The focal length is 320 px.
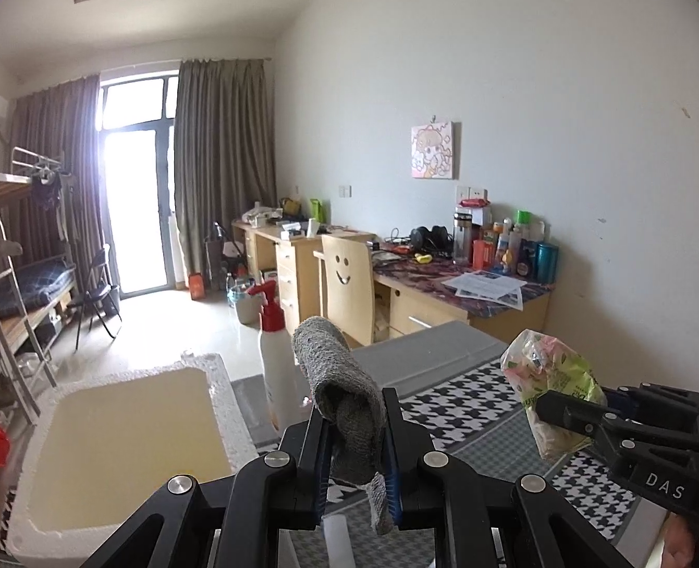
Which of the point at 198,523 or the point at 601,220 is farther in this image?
the point at 601,220

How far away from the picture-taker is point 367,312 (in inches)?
47.86

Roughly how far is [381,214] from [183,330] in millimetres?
1830

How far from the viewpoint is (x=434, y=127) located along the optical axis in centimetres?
147.5

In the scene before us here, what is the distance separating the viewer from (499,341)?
0.619m

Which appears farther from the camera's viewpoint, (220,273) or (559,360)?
(220,273)

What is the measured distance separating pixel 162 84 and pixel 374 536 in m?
4.274

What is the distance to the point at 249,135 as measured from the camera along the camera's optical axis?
337.2 cm

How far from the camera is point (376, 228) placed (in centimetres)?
207.2

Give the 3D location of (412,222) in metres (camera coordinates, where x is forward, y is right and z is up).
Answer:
(1.772, 0.354, 0.352)

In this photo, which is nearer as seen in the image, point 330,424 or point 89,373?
point 330,424

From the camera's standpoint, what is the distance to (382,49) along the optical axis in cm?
167.1

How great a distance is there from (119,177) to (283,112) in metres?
2.002

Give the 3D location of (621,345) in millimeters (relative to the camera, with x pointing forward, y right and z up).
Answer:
(840, 990, -195)

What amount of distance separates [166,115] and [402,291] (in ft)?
11.789

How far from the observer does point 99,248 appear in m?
2.712

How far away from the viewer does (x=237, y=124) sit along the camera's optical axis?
326.3 cm

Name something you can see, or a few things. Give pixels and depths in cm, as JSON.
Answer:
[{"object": "foam box", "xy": [134, 421], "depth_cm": 21.0}, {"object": "grey sock", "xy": [341, 394], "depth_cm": 9.5}]
